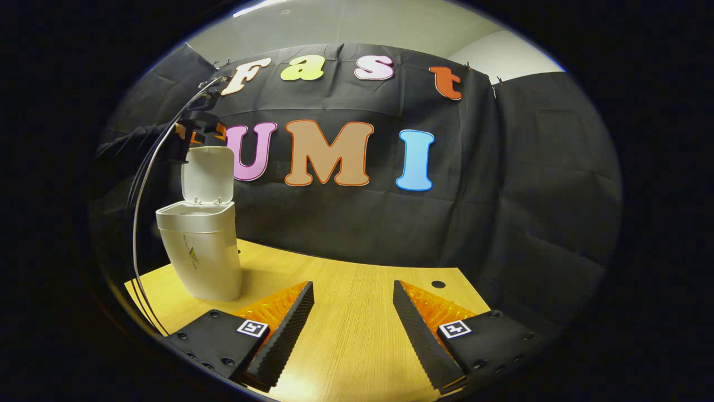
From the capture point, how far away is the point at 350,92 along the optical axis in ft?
1.992

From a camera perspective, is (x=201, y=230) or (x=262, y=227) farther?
(x=262, y=227)

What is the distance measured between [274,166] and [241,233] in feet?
1.290

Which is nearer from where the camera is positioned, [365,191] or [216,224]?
[216,224]

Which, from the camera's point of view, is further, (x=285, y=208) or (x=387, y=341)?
(x=285, y=208)

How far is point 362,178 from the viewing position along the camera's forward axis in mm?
684

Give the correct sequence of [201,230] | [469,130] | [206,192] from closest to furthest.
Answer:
[201,230] < [206,192] < [469,130]

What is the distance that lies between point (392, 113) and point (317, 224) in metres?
0.602

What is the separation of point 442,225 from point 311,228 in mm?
547

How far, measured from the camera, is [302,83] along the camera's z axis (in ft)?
1.975

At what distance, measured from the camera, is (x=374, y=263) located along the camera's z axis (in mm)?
759

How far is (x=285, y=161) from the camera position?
26.58 inches

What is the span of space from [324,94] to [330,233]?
0.679 meters

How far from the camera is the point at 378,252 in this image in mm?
747

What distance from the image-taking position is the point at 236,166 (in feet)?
2.230

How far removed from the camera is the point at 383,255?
75.0 centimetres

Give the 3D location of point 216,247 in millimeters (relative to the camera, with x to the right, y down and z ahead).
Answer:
(-287, 70, 305)

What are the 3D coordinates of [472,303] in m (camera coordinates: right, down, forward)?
(0.367, 0.295, 0.414)

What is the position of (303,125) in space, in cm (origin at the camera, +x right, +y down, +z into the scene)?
(-19.5, -42.3, 63.8)

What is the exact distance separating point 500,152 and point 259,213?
3.892ft

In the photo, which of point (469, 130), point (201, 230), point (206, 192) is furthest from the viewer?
point (469, 130)

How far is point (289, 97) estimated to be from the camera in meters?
0.615

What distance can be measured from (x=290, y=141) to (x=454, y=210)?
75.6cm
